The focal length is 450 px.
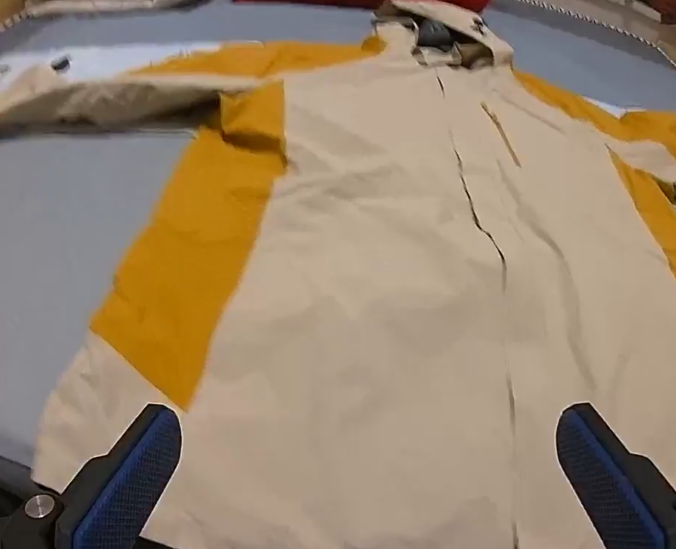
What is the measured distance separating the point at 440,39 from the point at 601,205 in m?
0.42

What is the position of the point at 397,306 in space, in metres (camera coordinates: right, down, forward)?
(0.044, 0.024, 0.332)

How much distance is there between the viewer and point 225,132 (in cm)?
47.7

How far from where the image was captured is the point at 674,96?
849 millimetres

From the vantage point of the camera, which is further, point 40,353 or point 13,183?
point 13,183

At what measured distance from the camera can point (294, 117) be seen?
18.85 inches

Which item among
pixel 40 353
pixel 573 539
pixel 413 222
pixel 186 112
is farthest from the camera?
pixel 186 112

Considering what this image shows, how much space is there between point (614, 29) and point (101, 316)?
1709mm

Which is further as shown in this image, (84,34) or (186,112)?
(84,34)

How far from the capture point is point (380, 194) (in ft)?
1.38

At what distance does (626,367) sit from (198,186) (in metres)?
0.42

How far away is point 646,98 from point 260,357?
0.98 m

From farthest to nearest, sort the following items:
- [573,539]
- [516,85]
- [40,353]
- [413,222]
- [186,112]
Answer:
[516,85] → [186,112] → [413,222] → [40,353] → [573,539]

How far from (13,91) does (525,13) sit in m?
1.28

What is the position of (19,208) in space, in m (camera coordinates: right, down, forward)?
(-0.342, -0.070, 0.394)

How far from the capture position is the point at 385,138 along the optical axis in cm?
48.3

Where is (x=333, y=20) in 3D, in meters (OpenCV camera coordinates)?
(-0.016, -0.508, 0.808)

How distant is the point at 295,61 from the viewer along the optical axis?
0.62 meters

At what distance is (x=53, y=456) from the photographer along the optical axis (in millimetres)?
230

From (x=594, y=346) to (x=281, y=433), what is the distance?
25.2cm

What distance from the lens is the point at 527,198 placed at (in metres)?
0.45

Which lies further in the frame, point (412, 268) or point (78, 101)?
point (78, 101)

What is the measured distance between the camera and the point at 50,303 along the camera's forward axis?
0.32 m
